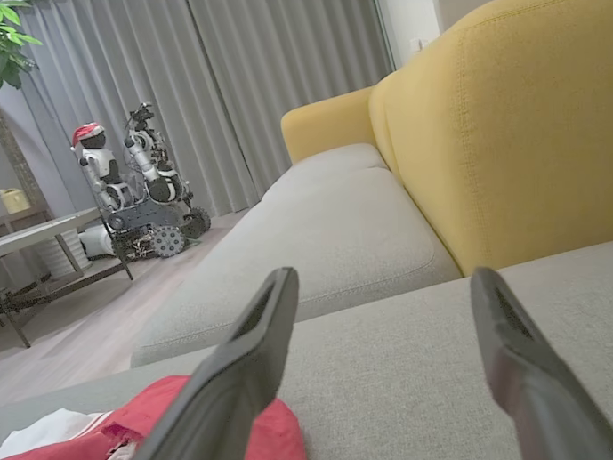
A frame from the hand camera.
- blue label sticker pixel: Blue label sticker not found.
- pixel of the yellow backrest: (537, 119)
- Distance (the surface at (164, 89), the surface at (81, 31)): 0.7 meters.
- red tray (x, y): No red tray visible.
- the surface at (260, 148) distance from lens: 3.8 meters.
